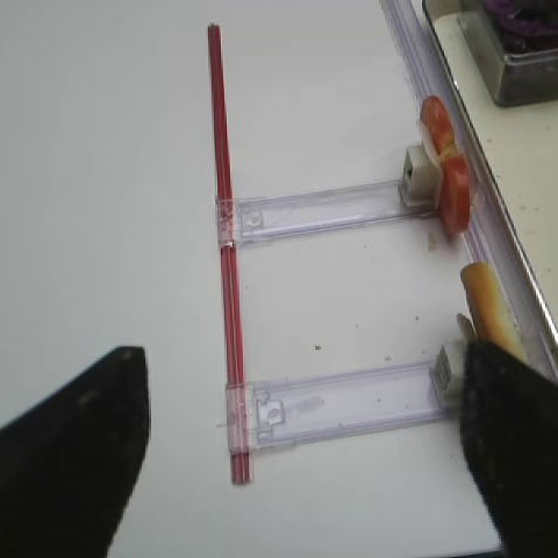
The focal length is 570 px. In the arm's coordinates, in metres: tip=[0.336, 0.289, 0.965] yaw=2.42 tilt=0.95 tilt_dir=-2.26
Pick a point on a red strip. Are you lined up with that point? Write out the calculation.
Red strip: at (228, 258)
Going straight down, the gripper lands at: (320, 525)
Offset right in the picture ≈ -0.060 m
Offset up in the picture ≈ 0.166 m
Picture right, in the arm's axes = (cos(yaw), sin(yaw)) = (cos(2.42), sin(2.42)) = (-0.751, 0.661)
Picture up, in the arm's axes = (-sin(yaw), cos(yaw)) = (-0.661, -0.751)
Move = offset right * picture right + offset up * picture up = -0.060 * (-0.751, 0.661) + 0.166 * (-0.661, -0.751) = (-0.065, -0.164) m
Target = tip + move = (0.336, 0.289) + (-0.065, -0.164) = (0.271, 0.125) m
Distance to move = sqrt((-0.065)^2 + (-0.164)^2) = 0.176 m
Lined up (within 0.02 m)? 0.176 >= 0.02, so no
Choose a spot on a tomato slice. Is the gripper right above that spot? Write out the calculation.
Tomato slice: at (453, 208)
Going straight down, the gripper lands at: (320, 525)
Offset right in the picture ≈ 0.085 m
Offset up in the picture ≈ 0.167 m
Picture right, in the arm's axes = (cos(yaw), sin(yaw)) = (cos(2.42), sin(2.42)) = (-0.751, 0.661)
Picture up, in the arm's axes = (-sin(yaw), cos(yaw)) = (-0.661, -0.751)
Move = offset right * picture right + offset up * picture up = 0.085 * (-0.751, 0.661) + 0.167 * (-0.661, -0.751) = (-0.174, -0.069) m
Target = tip + move = (0.336, 0.289) + (-0.174, -0.069) = (0.162, 0.220) m
Distance to move = sqrt((-0.174)^2 + (-0.069)^2) = 0.187 m
Lined up (within 0.02 m)? 0.187 >= 0.02, so no
